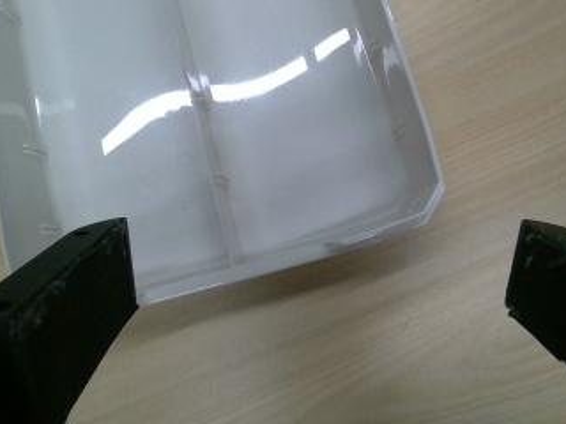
- In this image, which is closer: the point at [75, 43] or the point at [11, 237]?
[A] the point at [75, 43]
[B] the point at [11, 237]
- [B] the point at [11, 237]
- In this image, which is closer: the point at [540, 357] or the point at [130, 16]?
[A] the point at [130, 16]
[B] the point at [540, 357]
- [B] the point at [540, 357]
- Let me know the depth of the point at [473, 45].
[A] 47.1 centimeters
[B] 28.6 centimeters
[C] 17.4 centimeters
[D] 77.5 centimeters
- [C] 17.4 centimeters
- what is distance of the point at [485, 181] to the camera
[A] 9.7 centimeters
[B] 50.0 centimeters
[C] 16.8 centimeters
[D] 29.0 centimeters
- [C] 16.8 centimeters
- How far into the scene is the point at [310, 151], counting from the camera?
[A] 71.6 centimeters
[B] 44.8 centimeters
[C] 28.1 centimeters
[D] 17.6 centimeters
- [D] 17.6 centimeters
